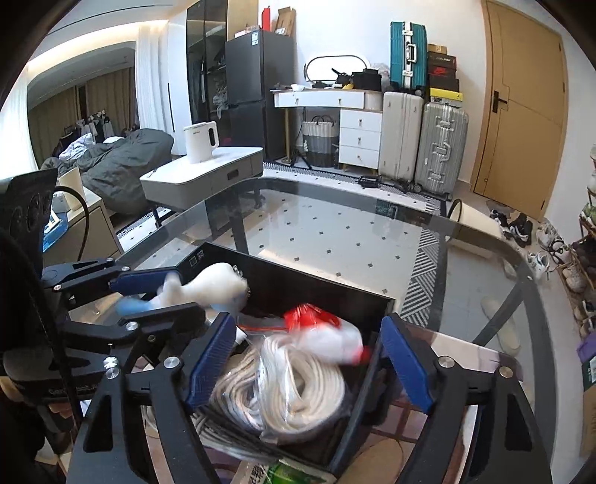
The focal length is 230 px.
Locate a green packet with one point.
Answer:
(283, 473)

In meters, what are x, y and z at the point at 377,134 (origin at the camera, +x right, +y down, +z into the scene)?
(0.533, -0.955, 1.534)

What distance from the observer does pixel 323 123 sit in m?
1.71

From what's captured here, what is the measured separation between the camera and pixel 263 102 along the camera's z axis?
1727 mm

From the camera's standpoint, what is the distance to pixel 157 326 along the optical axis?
0.331 ft

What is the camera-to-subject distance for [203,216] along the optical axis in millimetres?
412

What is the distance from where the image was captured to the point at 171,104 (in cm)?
223.0

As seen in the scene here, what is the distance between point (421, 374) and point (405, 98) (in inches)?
70.07

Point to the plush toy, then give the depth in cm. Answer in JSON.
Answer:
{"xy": [216, 287], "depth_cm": 15.6}

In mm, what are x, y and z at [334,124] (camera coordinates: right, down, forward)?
(214, -1140, 1708)

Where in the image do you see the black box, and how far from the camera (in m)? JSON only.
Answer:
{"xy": [317, 283], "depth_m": 0.169}

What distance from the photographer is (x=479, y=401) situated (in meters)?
0.05

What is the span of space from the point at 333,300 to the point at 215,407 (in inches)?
4.60

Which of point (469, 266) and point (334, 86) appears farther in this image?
point (334, 86)

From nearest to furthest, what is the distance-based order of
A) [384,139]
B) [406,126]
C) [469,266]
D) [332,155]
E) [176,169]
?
[469,266] < [176,169] < [406,126] < [384,139] < [332,155]

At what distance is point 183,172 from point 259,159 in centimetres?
44.5

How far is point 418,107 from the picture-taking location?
1230mm

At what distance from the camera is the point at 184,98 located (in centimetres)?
210.4

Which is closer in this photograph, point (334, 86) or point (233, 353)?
point (233, 353)

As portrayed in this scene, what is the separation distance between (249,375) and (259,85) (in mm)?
2279
